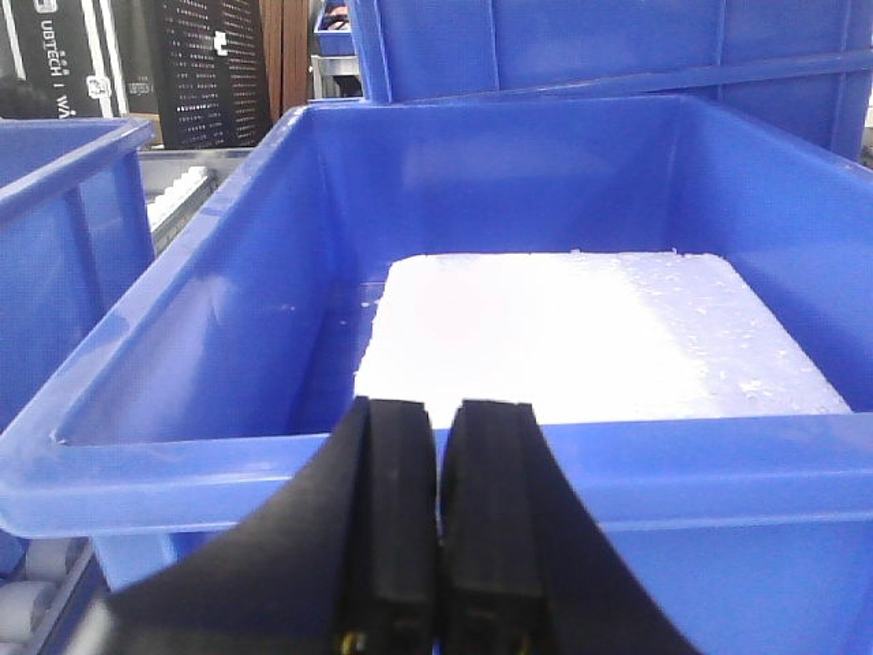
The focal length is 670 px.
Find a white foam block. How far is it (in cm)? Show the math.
Location: (589, 337)
Edges: (370, 342), (786, 332)
Size in the image = √((786 - 370)² + (342 - 332)²) = 416 px
True size ≈ 23.5 cm
Distance = focal length · true size / size in the image = 670 · 23.5 / 416 = 37.8 cm
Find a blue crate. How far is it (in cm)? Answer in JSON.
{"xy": [210, 382], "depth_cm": 28.0}
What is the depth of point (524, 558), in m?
0.080
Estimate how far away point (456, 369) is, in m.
0.361
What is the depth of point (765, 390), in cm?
33.4
